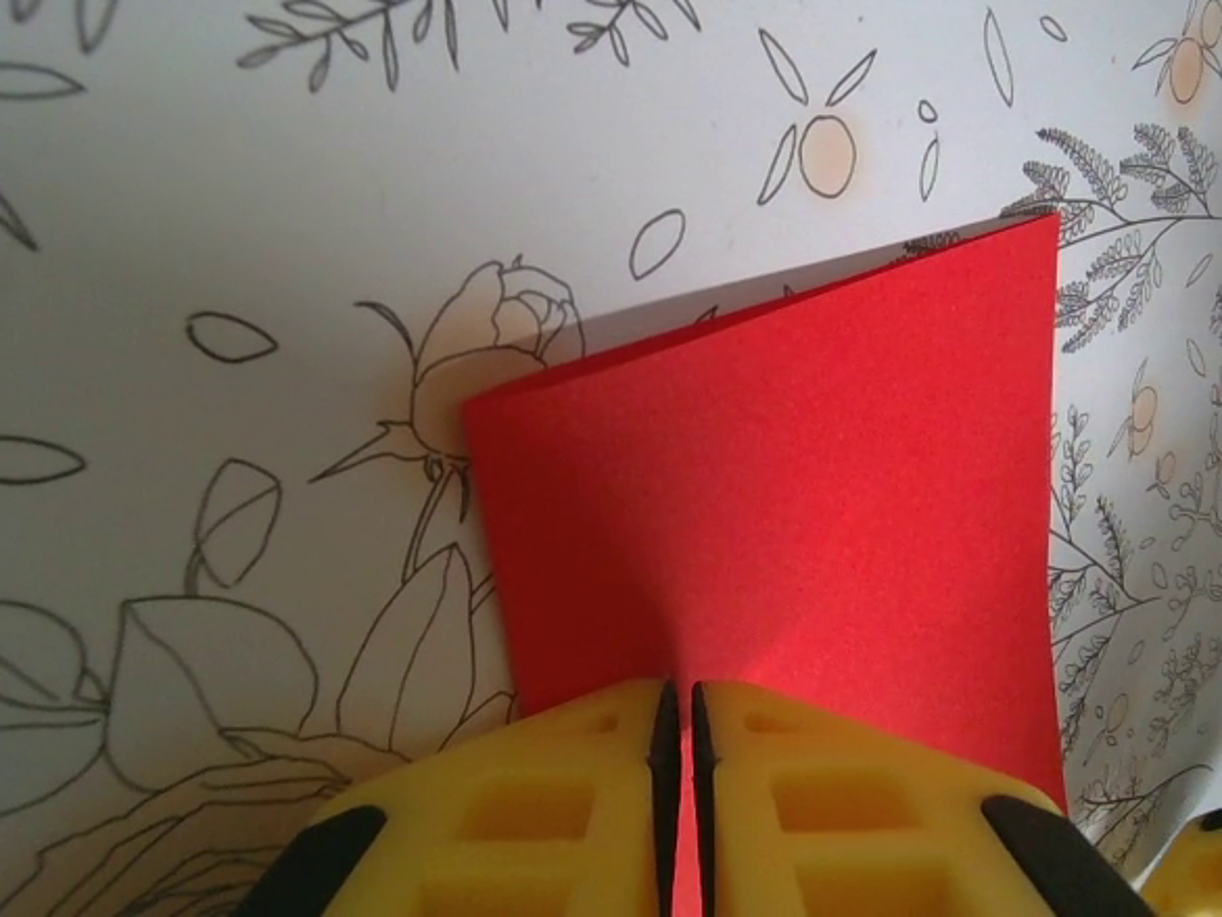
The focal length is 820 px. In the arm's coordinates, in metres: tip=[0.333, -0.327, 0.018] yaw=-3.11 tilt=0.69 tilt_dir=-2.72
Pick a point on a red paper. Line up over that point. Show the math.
Red paper: pixel (788, 494)
Where the gripper would land: (672, 707)
Error right in the image ~ 0.016 m
Error up in the image ~ 0.024 m
Image right, in the arm's axes = (cos(yaw), sin(yaw)) = (cos(-3.11), sin(-3.11)) = (-1.000, -0.032)
Image up, in the arm's axes = (-sin(yaw), cos(yaw)) = (0.032, -1.000)
Move = error right * image right + error up * image up = 0.016 * (-1.000, -0.032) + 0.024 * (0.032, -1.000) = (-0.015, -0.025) m
Goal = tip + move = (0.333, -0.327) + (-0.015, -0.025) = (0.318, -0.352) m
Length of the move = sqrt((-0.015)**2 + (-0.025)**2) = 0.029 m
Already lined up (within 0.02 m)? 0.029 >= 0.02, so no
